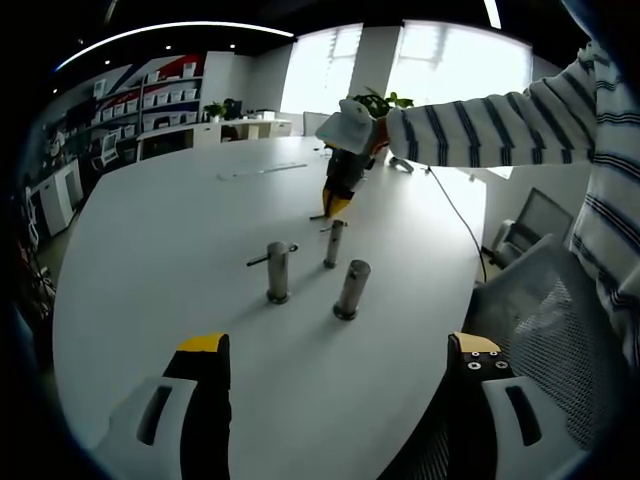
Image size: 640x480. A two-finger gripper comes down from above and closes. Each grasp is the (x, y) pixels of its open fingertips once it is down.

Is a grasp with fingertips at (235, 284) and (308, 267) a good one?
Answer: Yes

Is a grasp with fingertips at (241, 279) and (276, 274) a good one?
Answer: No

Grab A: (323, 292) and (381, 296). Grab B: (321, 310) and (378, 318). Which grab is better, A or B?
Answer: A

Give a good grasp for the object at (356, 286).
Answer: [[333, 283], [372, 297]]

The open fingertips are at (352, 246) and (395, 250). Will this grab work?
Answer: No

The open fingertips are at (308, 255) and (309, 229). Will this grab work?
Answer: No

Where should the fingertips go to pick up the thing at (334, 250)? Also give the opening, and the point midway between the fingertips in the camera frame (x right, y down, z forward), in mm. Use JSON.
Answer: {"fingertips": [[311, 242], [358, 244]], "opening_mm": 59, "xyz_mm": [0, -2, 259]}

